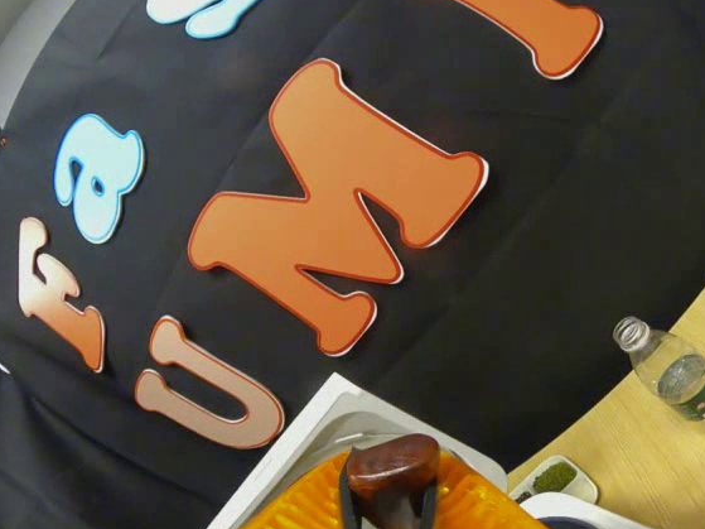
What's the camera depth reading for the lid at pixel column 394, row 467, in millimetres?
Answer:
~101 mm.
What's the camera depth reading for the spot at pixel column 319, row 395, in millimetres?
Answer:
~285 mm.
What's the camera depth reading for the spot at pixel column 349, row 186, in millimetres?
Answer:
~500 mm.
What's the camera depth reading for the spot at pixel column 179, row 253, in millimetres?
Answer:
~578 mm.
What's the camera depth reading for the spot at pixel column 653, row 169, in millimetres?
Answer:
~423 mm.
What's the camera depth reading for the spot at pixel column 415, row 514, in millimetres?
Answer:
~100 mm.
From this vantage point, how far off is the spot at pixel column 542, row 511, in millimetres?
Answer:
~273 mm.
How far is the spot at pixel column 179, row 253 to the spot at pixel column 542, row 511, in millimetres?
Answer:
~597 mm.
